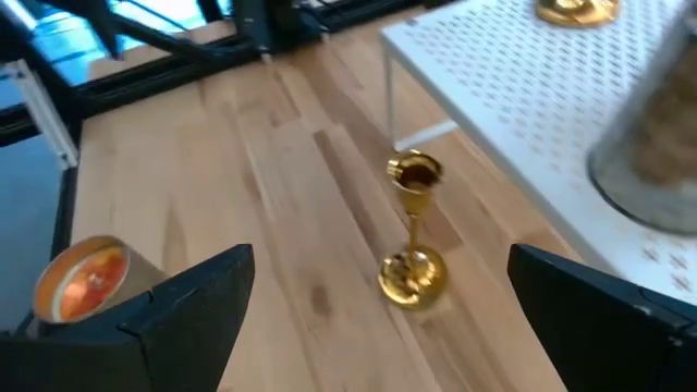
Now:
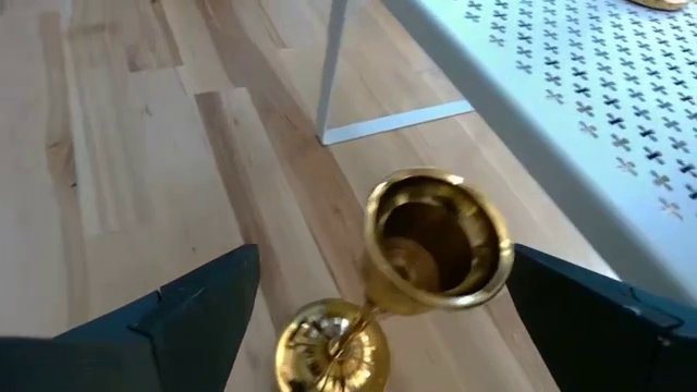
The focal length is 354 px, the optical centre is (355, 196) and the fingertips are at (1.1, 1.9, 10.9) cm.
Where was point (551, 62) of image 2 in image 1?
[493, 86]
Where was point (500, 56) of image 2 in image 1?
[462, 90]
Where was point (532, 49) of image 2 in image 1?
[482, 81]
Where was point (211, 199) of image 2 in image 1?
[331, 194]
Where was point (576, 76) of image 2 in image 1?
[506, 91]
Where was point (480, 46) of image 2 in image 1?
[452, 88]
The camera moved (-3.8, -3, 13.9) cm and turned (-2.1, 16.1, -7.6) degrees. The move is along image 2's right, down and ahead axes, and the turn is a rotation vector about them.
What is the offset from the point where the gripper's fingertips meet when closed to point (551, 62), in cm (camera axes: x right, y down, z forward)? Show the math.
Match in image 1: (493, 86)
Lens distortion: small
Corrected for the turn = (493, 86) rotated by (2.1, -16.1, 7.6) degrees = (401, 92)
Disparity in x = 401 - 551 = -150 px
Pixels from centre = 401 - 355 = 46 px
Depth = (focal length × move right - pixels from centre × move ahead) / disparity = (354 × (-3.8) - 46 × 13.9) / (-150) = (-1345.2 - 639.4) / (-150) = -1984.6 / (-150) = 13.2 cm
Right of the camera = (x - centre x) × depth / focal length = (551 - 355) × 13.2 / 354 = 7.3 cm
Down from the camera = (y - centre y) × depth / focal length = (62 - 196) × 13.2 / 354 = -5.0 cm
Offset = (right, down, depth) - fingertips = (7.3, -5.0, 13.2) - (1.1, 1.9, 10.9) = (6.2, -6.9, 2.3) cm
If I closed now, would that point be between the fingertips? no
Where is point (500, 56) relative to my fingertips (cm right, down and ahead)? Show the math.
Match in image 1: (462, 90)
Lens distortion: small
Corrected for the turn = (462, 90) rotated by (2.1, -16.1, 7.6) degrees = (374, 89)
Disparity in x = 374 - 500 = -126 px
Pixels from centre = 374 - 355 = 19 px
Depth = (focal length × move right - pixels from centre × move ahead) / disparity = (354 × (-3.8) - 19 × 13.9) / (-126) = (-1345.2 - 264.1) / (-126) = -1609.3 / (-126) = 12.8 cm
Right of the camera = (x - centre x) × depth / focal length = (500 - 355) × 12.8 / 354 = 5.2 cm
Down from the camera = (y - centre y) × depth / focal length = (56 - 196) × 12.8 / 354 = -5.1 cm
Offset = (right, down, depth) - fingertips = (5.2, -5.1, 12.8) - (1.1, 1.9, 10.9) = (4.1, -7.0, 1.9) cm
If I closed now, would that point be between the fingertips? no
